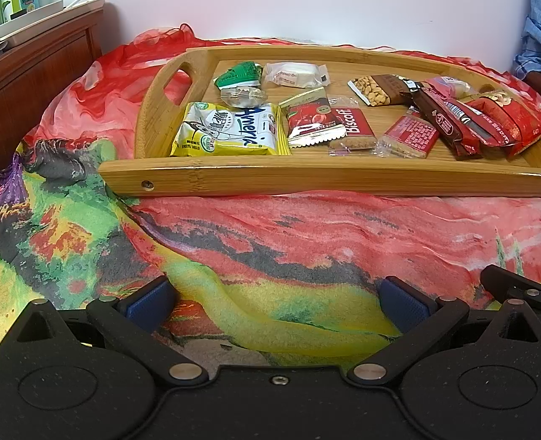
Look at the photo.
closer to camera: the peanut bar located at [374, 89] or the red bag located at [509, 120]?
the red bag
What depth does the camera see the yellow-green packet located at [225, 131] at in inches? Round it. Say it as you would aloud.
eight inches
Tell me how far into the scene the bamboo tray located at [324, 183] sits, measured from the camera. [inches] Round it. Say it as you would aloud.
seven inches
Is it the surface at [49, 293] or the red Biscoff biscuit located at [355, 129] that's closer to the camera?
the surface at [49, 293]
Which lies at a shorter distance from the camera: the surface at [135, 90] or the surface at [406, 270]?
the surface at [406, 270]
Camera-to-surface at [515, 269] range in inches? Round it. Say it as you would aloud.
six inches
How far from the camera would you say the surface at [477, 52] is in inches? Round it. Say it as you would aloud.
twenty-one inches
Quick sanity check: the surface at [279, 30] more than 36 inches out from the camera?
nope
